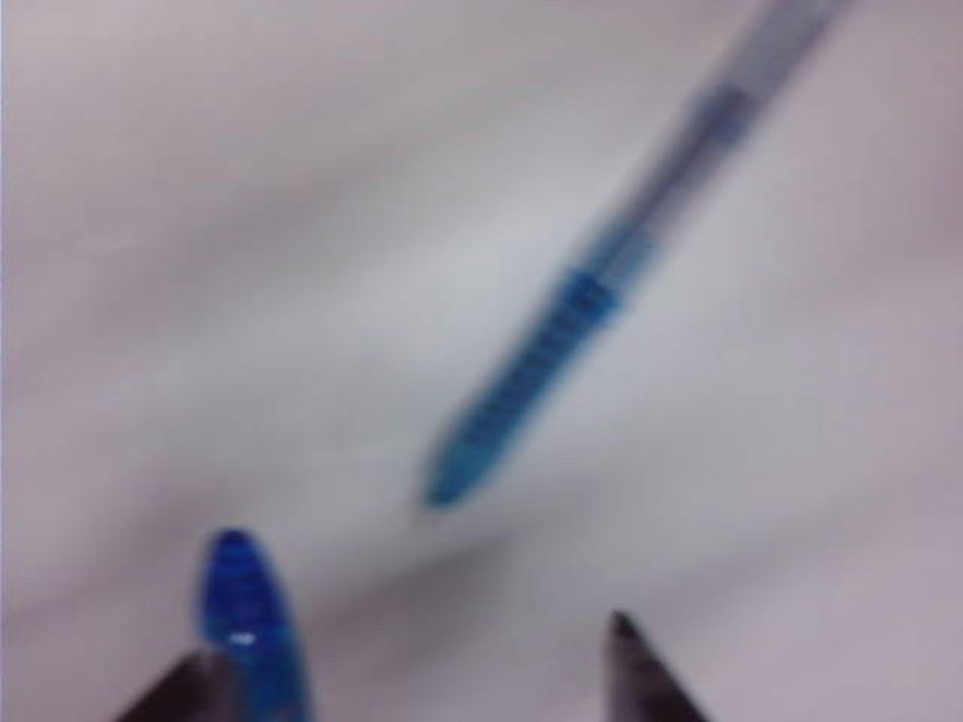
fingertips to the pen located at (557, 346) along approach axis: 4.4 cm
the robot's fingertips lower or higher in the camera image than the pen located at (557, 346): lower
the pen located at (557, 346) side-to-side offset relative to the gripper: right: 2.0 cm
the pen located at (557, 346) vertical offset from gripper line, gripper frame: up: 2.2 cm
